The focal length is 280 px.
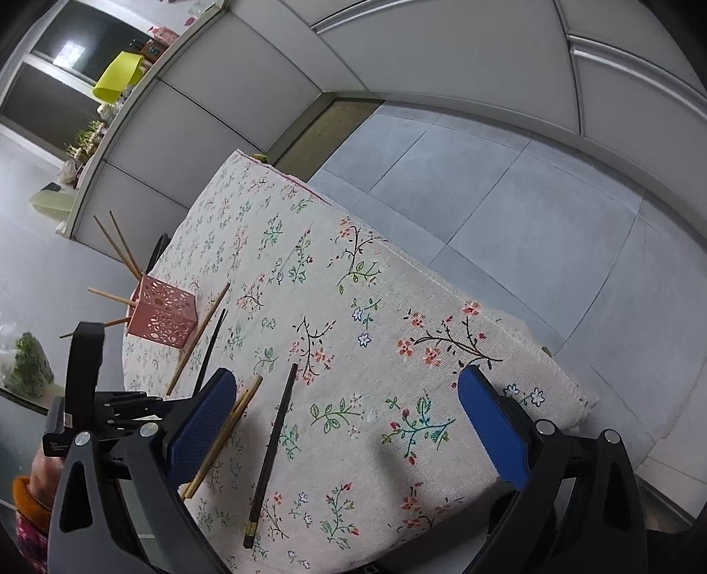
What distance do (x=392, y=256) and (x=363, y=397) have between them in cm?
9.5

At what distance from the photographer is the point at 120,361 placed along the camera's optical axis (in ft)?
2.060

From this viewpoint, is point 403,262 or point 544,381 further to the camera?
point 403,262

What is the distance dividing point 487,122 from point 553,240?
37.1 centimetres

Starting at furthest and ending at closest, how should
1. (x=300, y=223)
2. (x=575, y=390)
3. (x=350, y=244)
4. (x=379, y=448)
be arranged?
1. (x=300, y=223)
2. (x=350, y=244)
3. (x=379, y=448)
4. (x=575, y=390)

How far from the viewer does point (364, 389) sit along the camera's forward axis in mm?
160

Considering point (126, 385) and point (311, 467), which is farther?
point (126, 385)

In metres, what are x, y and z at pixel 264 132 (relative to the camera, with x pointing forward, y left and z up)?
(1.017, 0.381, 0.673)

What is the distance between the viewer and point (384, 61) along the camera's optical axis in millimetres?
557

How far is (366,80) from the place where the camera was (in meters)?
0.720

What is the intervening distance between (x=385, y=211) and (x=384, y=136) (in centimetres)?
30.7

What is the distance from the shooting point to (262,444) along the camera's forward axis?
0.637 ft

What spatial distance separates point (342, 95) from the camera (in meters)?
0.947

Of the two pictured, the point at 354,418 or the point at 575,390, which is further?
the point at 354,418

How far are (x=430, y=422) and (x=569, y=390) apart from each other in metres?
0.075

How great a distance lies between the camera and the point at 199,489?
223mm

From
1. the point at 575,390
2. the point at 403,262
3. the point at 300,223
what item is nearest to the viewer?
the point at 575,390

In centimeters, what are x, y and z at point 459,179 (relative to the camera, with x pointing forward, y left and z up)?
(54.9, -23.4, 23.9)

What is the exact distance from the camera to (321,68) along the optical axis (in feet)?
2.624

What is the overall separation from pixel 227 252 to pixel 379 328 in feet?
0.943

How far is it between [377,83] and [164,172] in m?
0.887

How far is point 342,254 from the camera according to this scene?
0.698 ft

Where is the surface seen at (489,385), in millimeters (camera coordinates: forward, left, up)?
(89, -51, -36)
